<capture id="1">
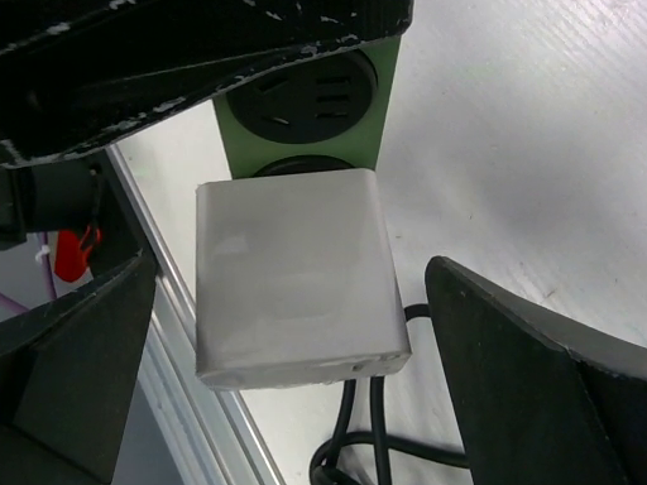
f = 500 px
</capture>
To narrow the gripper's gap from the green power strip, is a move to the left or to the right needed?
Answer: left
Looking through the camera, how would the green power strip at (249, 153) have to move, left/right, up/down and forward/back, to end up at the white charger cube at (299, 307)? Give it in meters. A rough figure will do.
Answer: 0.01 metres to the right, 0.04 metres down, 0.01 metres back
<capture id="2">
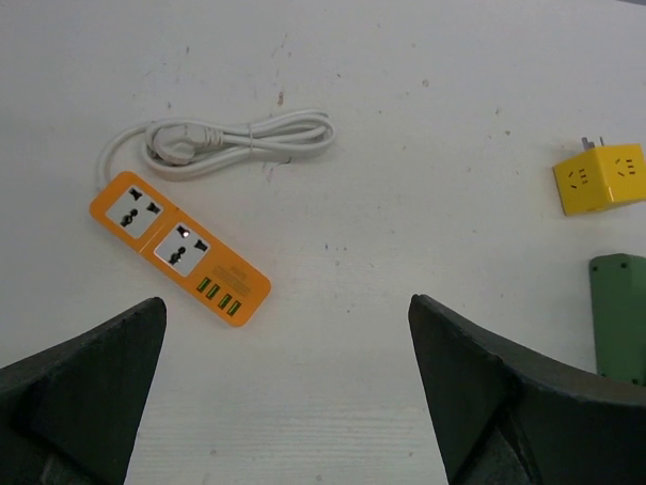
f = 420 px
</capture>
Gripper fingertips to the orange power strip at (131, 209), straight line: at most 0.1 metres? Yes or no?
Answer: no
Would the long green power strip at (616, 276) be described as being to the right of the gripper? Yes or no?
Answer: yes
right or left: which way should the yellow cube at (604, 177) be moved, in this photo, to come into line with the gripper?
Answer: left
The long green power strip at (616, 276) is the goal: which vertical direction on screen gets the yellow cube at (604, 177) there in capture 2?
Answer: down
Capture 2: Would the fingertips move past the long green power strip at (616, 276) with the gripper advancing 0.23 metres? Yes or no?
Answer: yes
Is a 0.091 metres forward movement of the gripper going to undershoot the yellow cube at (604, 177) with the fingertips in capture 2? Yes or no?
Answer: yes
